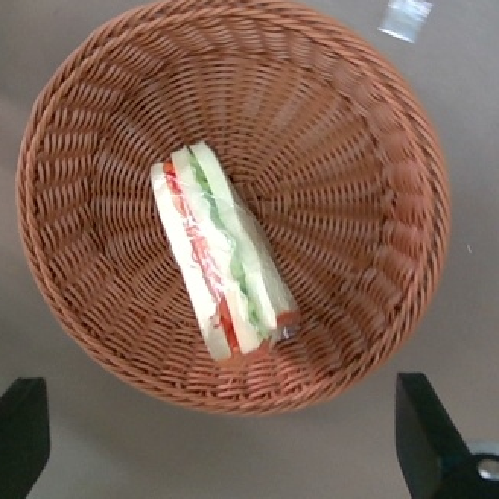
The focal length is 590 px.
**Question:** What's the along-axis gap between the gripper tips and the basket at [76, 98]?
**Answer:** roughly 25.1 centimeters

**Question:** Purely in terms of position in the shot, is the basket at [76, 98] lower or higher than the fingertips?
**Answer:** higher

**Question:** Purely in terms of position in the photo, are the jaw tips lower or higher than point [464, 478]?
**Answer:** higher

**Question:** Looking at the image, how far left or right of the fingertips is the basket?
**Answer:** left 11.2 centimeters

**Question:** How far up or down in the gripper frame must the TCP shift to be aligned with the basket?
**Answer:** up 5.9 centimeters

